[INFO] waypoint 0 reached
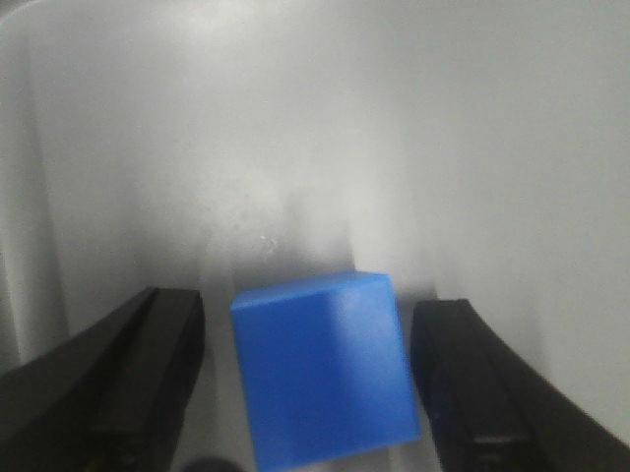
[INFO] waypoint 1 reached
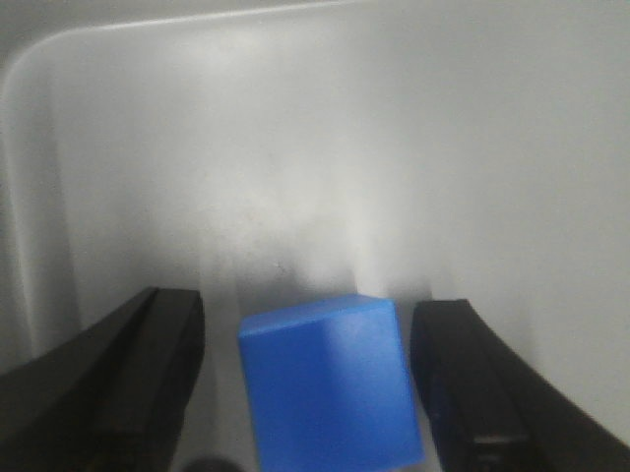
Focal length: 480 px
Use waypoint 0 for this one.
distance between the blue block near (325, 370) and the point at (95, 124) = 8.5 cm.
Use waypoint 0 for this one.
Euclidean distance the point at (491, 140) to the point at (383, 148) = 3.1 cm.
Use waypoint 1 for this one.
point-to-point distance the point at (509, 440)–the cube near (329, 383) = 4.2 cm.
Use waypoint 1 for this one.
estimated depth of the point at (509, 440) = 7.2 cm.
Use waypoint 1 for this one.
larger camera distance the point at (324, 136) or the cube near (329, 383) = The point at (324, 136).
